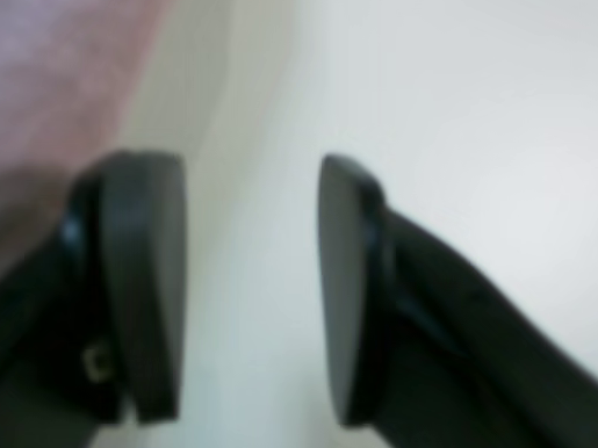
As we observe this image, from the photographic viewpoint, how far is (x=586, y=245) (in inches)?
8.02

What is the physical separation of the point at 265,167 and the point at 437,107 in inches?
2.18

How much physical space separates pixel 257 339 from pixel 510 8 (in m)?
0.126

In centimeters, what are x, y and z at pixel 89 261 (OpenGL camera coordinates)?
(-2.7, -0.5, -8.1)

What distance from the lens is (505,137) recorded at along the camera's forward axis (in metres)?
0.199

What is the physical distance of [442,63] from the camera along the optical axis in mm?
195

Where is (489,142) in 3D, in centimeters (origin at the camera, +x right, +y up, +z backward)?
(5.6, 2.4, -19.7)

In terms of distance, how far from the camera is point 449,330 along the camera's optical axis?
75mm

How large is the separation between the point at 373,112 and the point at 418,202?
0.030 meters

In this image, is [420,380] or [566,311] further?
[566,311]

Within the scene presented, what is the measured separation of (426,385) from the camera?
79 millimetres

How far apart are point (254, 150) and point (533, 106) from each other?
0.289ft

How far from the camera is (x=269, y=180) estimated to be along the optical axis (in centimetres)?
17.9

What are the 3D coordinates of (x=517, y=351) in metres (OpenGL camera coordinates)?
(0.023, -0.014, -0.070)

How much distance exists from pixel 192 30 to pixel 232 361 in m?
0.092

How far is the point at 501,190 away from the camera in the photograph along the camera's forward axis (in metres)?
0.197

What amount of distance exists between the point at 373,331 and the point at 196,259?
95mm

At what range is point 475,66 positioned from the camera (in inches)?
7.79

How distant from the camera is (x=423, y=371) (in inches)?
3.16

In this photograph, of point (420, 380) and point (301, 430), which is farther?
point (301, 430)
